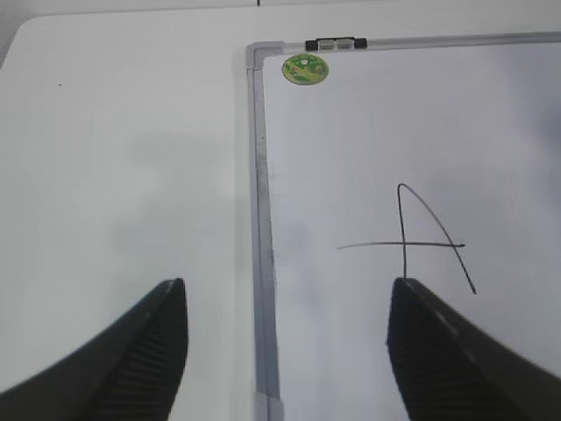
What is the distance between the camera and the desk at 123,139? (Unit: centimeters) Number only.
45.9

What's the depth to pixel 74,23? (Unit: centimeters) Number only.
57.2

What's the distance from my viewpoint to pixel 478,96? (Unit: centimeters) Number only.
48.7

